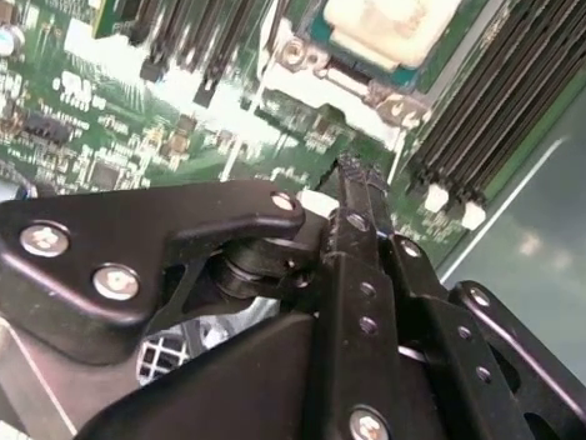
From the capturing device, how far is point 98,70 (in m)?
0.20

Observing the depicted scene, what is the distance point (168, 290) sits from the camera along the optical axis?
96 millimetres

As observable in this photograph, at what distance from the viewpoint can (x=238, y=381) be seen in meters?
0.07

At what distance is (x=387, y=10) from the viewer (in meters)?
0.18

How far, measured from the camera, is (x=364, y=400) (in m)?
0.07

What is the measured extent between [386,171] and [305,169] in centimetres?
3.6

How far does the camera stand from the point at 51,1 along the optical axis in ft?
0.60

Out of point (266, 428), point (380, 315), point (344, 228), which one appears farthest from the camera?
point (344, 228)

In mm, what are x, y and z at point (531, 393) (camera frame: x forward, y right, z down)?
(98, 48, 35)

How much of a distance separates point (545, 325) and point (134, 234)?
155 mm

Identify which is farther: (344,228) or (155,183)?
(155,183)

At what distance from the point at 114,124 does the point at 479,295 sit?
0.16 metres

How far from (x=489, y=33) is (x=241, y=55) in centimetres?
9.6

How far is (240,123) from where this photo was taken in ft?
0.68

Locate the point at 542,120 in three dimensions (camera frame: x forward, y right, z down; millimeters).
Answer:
(205, 106, -42)

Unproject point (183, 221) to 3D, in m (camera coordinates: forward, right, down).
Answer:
(0.091, -0.020, 0.000)

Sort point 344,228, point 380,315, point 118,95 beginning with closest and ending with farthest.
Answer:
1. point 380,315
2. point 344,228
3. point 118,95

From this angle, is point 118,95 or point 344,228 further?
point 118,95

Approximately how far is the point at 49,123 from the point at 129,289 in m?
0.16

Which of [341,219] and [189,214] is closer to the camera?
[189,214]

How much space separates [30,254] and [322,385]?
0.141 feet

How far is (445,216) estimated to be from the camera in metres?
0.23

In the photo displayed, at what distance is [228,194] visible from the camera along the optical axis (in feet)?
0.36
